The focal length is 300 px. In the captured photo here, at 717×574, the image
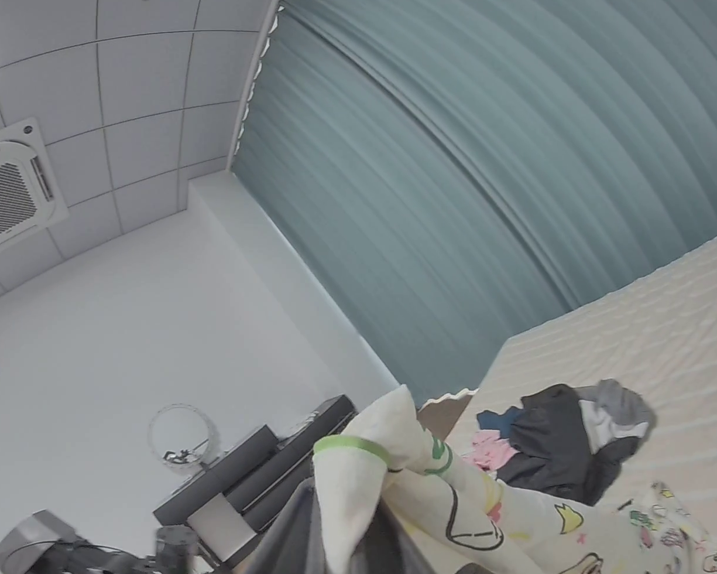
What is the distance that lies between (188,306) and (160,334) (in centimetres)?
34.5

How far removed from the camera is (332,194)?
2.154 metres

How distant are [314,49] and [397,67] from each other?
0.635 meters

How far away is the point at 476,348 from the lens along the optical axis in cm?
193.0

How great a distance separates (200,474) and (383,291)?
6.079 feet

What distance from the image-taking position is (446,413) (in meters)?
2.103

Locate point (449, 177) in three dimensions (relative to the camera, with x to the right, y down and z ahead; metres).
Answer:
(0.489, -0.585, 1.567)

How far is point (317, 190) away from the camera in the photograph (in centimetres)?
222.7

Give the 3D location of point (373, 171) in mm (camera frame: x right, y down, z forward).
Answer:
(101, -717, 1847)

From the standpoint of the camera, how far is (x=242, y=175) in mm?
2771

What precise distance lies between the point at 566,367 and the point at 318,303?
201.1cm

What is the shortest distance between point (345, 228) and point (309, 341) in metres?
0.928

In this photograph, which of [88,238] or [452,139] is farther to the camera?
[88,238]

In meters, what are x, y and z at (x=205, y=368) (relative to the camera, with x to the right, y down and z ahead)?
(-1.243, 0.652, 2.220)

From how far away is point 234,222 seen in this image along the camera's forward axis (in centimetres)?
257.4

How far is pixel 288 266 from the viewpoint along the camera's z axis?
8.587 feet

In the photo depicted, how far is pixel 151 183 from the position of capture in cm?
221.4

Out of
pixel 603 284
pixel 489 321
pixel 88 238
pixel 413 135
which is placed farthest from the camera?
pixel 88 238

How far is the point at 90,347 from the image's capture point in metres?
1.817

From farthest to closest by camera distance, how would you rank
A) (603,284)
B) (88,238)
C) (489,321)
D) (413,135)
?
(88,238) → (489,321) → (413,135) → (603,284)

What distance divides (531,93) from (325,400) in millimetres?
2561

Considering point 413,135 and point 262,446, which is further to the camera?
point 262,446

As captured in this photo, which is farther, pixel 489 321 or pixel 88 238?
pixel 88 238
